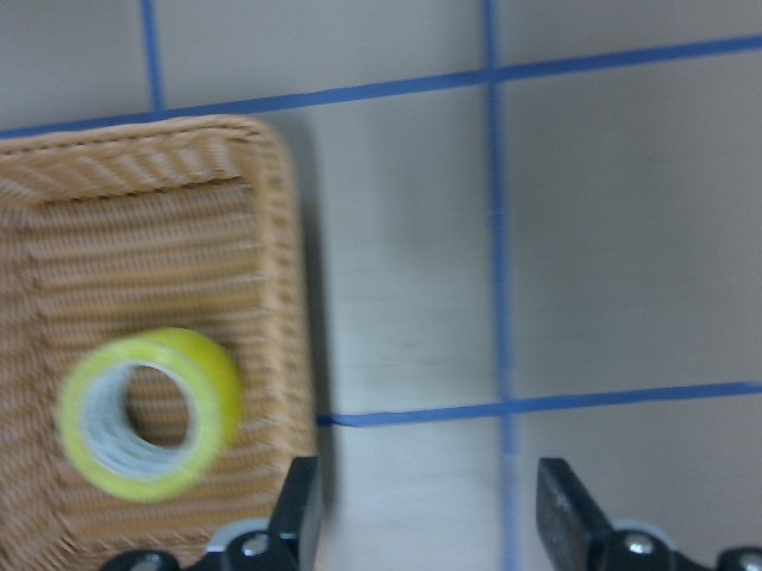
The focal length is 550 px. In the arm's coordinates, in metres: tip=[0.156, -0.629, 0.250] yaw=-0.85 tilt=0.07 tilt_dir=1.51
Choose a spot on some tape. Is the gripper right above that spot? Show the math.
Tape: at (138, 470)
Where the gripper would land: (421, 344)
Gap right in the picture ~ -0.194 m
Gap up in the picture ~ -0.077 m
Picture right, in the arm's axes = (cos(yaw), sin(yaw)) = (cos(-0.85), sin(-0.85)) = (0.660, -0.751)
Picture up, in the arm's axes = (-sin(yaw), cos(yaw)) = (0.751, 0.660)
Move = gap right * picture right + gap up * picture up = -0.194 * (0.660, -0.751) + (-0.077) * (0.751, 0.660) = (-0.186, 0.095) m
New position = tip + move = (0.156, -0.629) + (-0.186, 0.095) = (-0.030, -0.534) m
Distance to move = sqrt((-0.186)**2 + 0.095**2) = 0.209 m
Lined up (within 0.02 m)? 0.209 >= 0.02, so no
